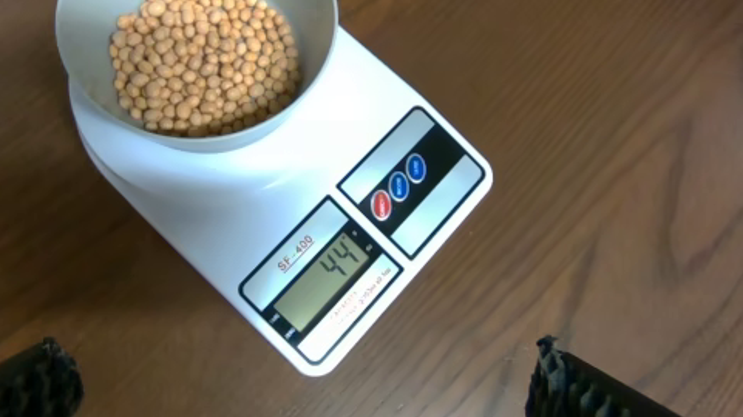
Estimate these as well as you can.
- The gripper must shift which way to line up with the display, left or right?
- Right
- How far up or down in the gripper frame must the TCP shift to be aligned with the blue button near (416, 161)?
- Down: 0.029m
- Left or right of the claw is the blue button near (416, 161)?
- Right
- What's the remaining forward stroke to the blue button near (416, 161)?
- 0.184m
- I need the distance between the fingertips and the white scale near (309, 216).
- 0.164m
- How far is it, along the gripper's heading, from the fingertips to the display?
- 0.146m
